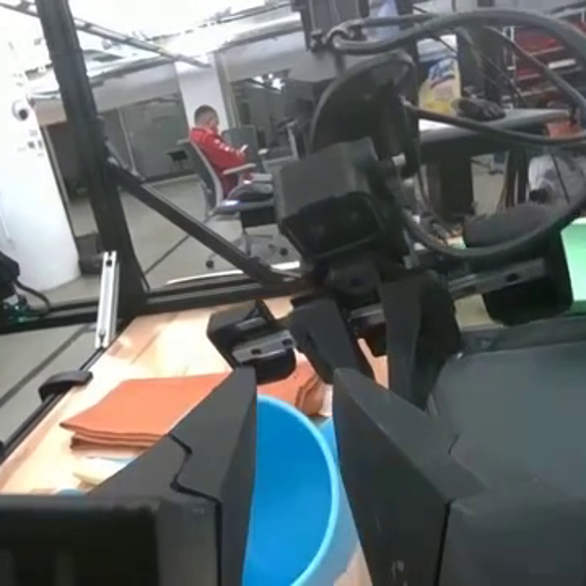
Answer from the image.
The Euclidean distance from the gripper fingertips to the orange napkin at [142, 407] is 423 millimeters.
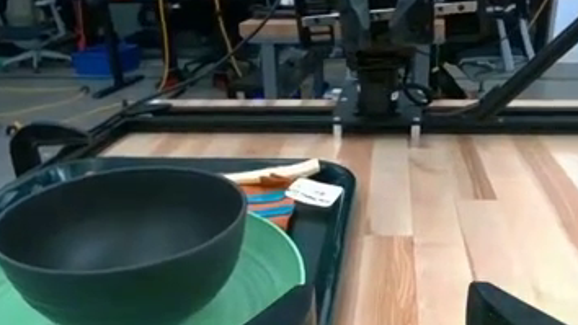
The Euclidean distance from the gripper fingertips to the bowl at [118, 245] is 313 millimeters.
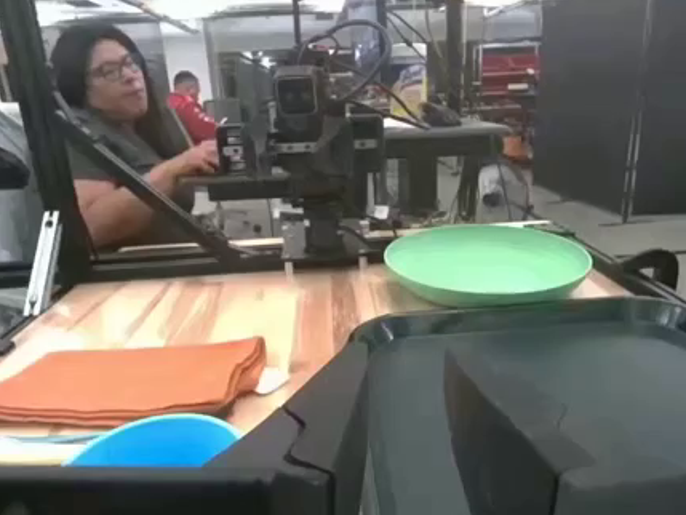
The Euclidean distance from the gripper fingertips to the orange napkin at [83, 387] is 431 millimeters.
